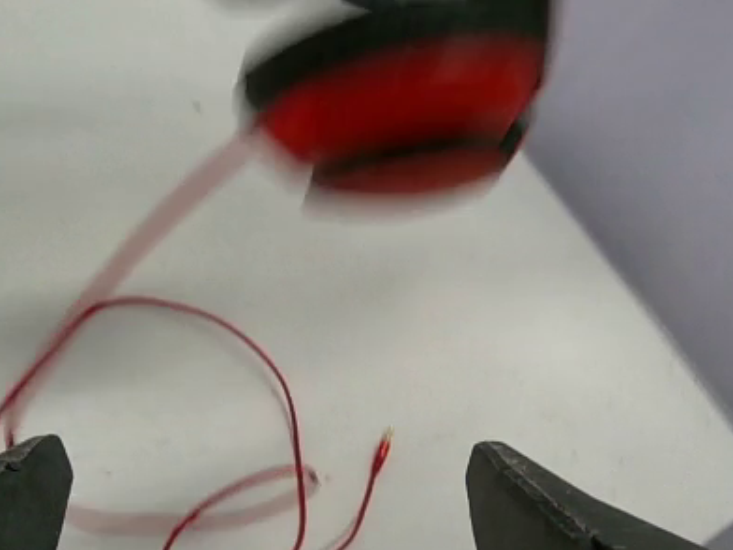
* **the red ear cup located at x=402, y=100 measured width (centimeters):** 5.3
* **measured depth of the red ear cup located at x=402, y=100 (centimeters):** 20.3
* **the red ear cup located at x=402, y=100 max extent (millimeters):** 86
